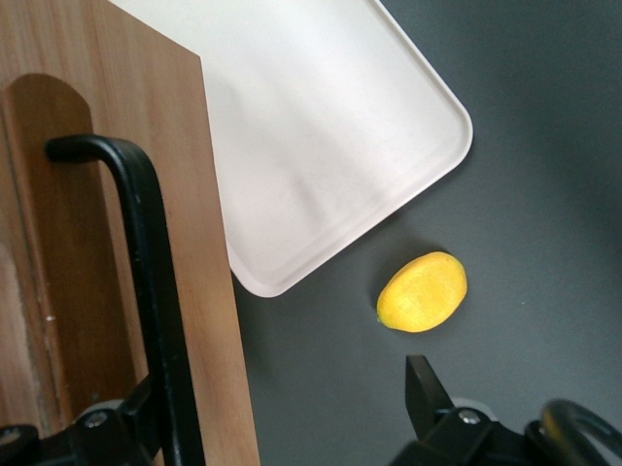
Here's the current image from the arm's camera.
Question: How big is the yellow lemon located at (423, 292) along its longest side (millimeters)?
Answer: 81 mm

Question: how wide would u say the yellow lemon located at (423, 292) is
In millimeters, please.
Answer: 55 mm

Question: If I'm looking through this camera, how far away is the cream tray located at (321, 146) (millimeters)?
Answer: 356 mm

Question: Which one is more in the foreground, the yellow lemon located at (423, 292) or the thin dark bar handle located at (147, 252)?
Answer: the thin dark bar handle

